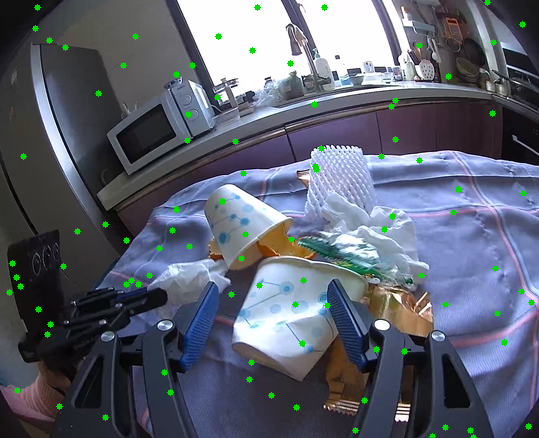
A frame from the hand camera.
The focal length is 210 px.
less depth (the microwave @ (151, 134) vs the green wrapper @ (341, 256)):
The green wrapper
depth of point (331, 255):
15.6 cm
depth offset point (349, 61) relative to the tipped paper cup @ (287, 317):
78.0 cm
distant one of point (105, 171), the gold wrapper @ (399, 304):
Point (105, 171)
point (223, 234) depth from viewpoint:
20.1 cm
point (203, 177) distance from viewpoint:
65.9 cm
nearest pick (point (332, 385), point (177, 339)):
Point (177, 339)
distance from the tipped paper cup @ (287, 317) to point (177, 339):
7.0 cm
